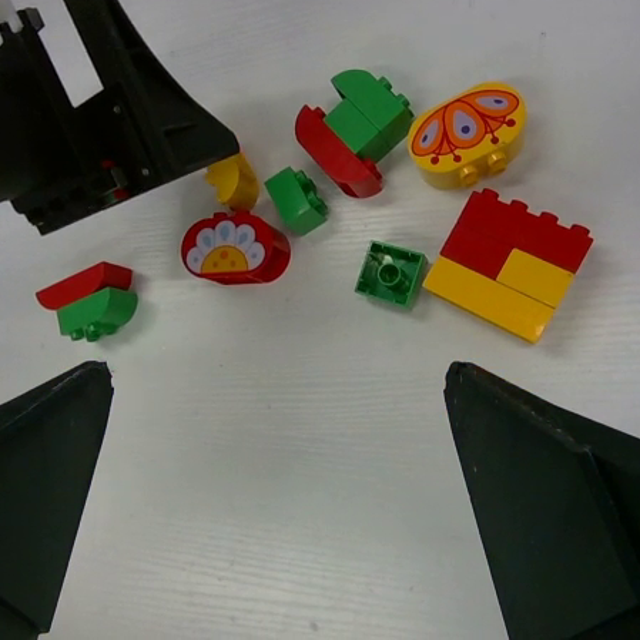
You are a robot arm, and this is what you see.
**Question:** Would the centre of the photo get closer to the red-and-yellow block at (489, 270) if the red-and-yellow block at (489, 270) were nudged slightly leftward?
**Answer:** Yes.

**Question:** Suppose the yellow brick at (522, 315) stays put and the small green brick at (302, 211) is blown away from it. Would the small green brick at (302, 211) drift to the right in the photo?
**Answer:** No.

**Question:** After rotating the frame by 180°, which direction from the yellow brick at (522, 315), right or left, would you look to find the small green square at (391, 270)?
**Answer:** Right.

